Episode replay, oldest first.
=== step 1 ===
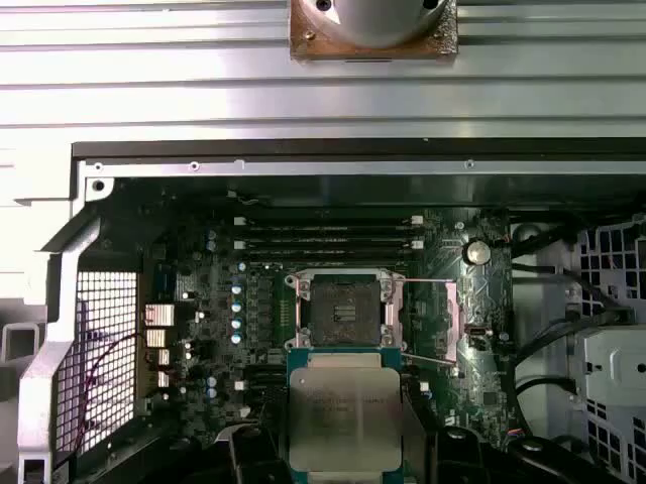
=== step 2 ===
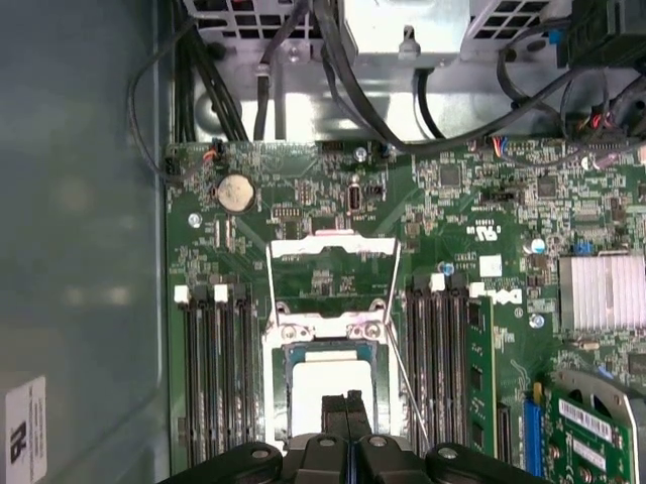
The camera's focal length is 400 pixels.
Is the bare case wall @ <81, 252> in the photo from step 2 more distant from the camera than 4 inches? Yes
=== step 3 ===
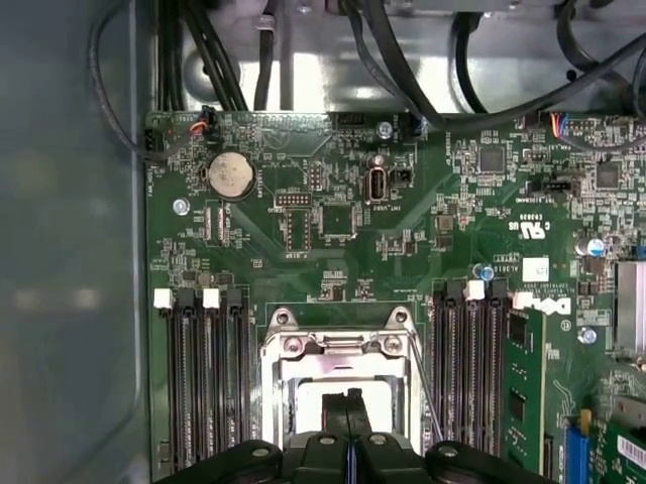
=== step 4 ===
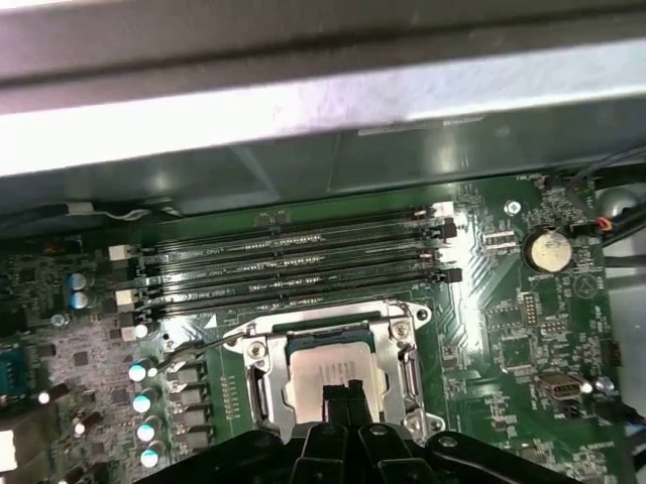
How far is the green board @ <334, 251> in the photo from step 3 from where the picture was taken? As far as I can tell, the green board @ <334, 251> in the photo from step 3 is 7.4 inches from the camera.
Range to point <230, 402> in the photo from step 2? The z-distance from the camera to point <230, 402> in the photo from step 2 is 8.7 inches.
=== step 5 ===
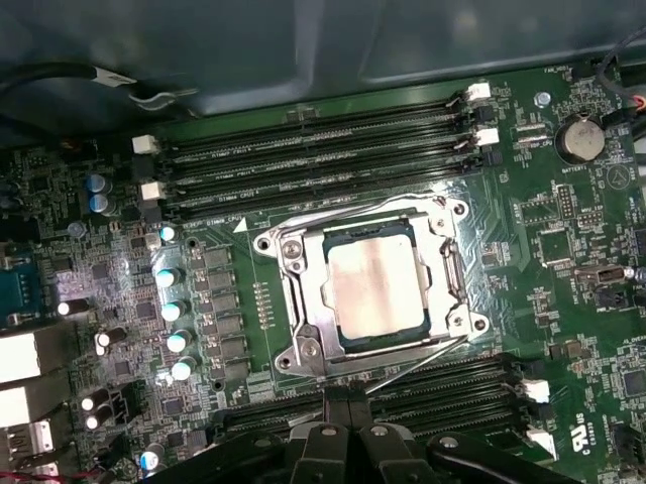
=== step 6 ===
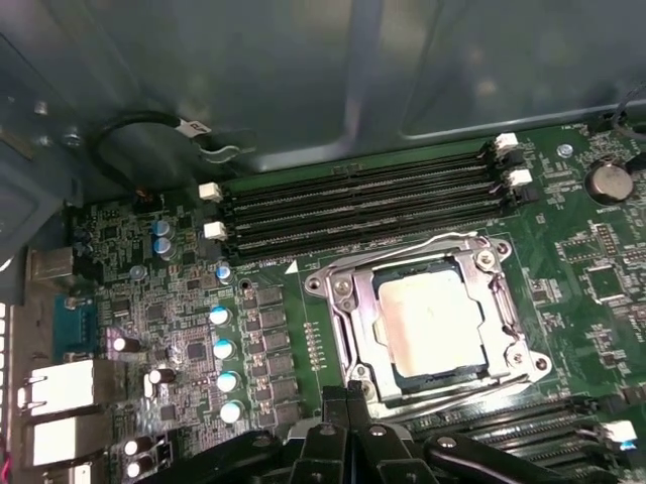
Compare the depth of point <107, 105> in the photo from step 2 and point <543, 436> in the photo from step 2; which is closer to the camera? Between point <107, 105> in the photo from step 2 and point <543, 436> in the photo from step 2, the one that comes first in depth is point <107, 105> in the photo from step 2.
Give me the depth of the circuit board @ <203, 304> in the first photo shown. The scene depth at the circuit board @ <203, 304> in the first photo shown is 13.6 inches.
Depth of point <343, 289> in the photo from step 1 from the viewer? The z-distance from the camera to point <343, 289> in the photo from step 1 is 13.4 inches.
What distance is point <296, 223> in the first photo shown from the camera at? Point <296, 223> in the first photo shown is at a depth of 13.6 inches.
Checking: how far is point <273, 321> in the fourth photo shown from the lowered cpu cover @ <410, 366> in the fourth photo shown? The estimated distance from the lowered cpu cover @ <410, 366> in the fourth photo shown to point <273, 321> in the fourth photo shown is 2.7 inches.
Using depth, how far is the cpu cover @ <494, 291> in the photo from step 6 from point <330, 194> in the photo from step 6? The Euclidean distance from the cpu cover @ <494, 291> in the photo from step 6 to point <330, 194> in the photo from step 6 measures 3.6 inches.
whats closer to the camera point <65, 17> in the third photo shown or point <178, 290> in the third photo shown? Looking at point <65, 17> in the third photo shown and point <178, 290> in the third photo shown, what sits nearer the lens is point <65, 17> in the third photo shown.
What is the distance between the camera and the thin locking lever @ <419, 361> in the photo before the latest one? Measured from the camera, the thin locking lever @ <419, 361> in the photo before the latest one is 7.4 inches away.
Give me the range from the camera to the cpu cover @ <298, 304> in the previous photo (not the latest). The distance between the lens and the cpu cover @ <298, 304> in the previous photo (not the latest) is 7.2 inches.
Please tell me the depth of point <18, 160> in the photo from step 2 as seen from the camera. The scene depth at point <18, 160> in the photo from step 2 is 4.4 inches.
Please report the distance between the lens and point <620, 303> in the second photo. Measured from the camera, point <620, 303> in the second photo is 8.9 inches away.
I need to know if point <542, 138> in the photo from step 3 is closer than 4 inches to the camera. No
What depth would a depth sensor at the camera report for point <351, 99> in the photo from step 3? The estimated depth of point <351, 99> in the photo from step 3 from the camera is 7.9 inches.
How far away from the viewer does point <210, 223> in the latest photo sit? Point <210, 223> in the latest photo lies at roughly 7.2 inches from the camera.
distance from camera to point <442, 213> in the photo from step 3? The camera is separated from point <442, 213> in the photo from step 3 by 7.5 inches.
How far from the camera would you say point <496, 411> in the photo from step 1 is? The estimated depth of point <496, 411> in the photo from step 1 from the camera is 13.1 inches.
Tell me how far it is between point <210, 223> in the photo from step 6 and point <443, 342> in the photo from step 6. The distance from point <210, 223> in the photo from step 6 to point <443, 342> in the photo from step 6 is 4.6 inches.
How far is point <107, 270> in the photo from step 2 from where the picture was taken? The distance between the lens and point <107, 270> in the photo from step 2 is 6.4 inches.
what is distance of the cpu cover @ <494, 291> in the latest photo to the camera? The z-distance from the camera to the cpu cover @ <494, 291> in the latest photo is 7.3 inches.
